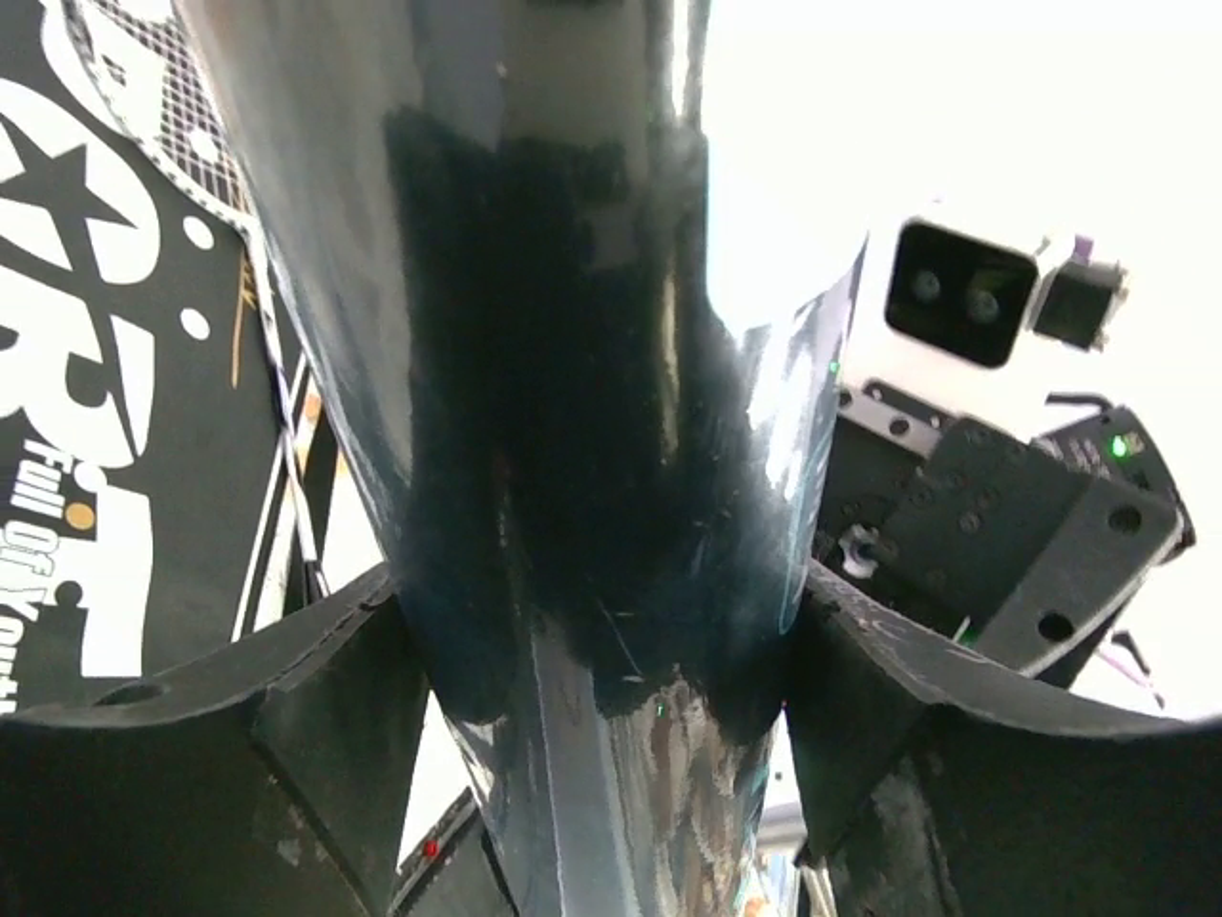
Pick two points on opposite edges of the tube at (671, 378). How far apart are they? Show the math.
Physical size ~ 5.8 cm
Edge pixels: (361, 491), (849, 314)
Size in pixels = sqrt((849 - 361)**2 + (491 - 314)**2) = 519 px
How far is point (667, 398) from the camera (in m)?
0.070
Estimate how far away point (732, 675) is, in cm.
9.8
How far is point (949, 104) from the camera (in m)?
0.705
